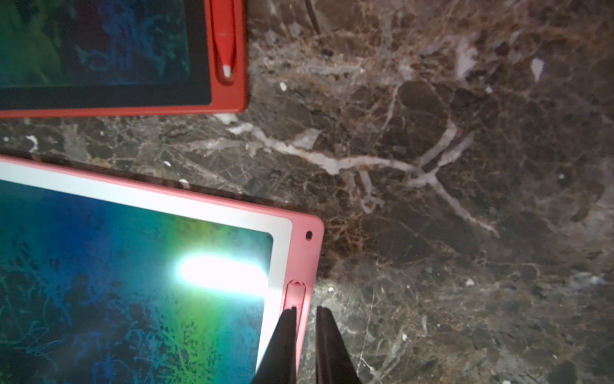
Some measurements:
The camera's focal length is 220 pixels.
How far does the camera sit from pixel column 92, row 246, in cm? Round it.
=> approx. 11 cm
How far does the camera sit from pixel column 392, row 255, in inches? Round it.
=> approx. 4 in
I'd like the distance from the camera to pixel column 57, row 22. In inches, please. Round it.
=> approx. 4 in
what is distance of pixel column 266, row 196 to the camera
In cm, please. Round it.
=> approx. 11 cm
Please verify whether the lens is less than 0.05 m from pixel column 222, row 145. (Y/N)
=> N
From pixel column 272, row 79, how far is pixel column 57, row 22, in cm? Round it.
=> approx. 10 cm
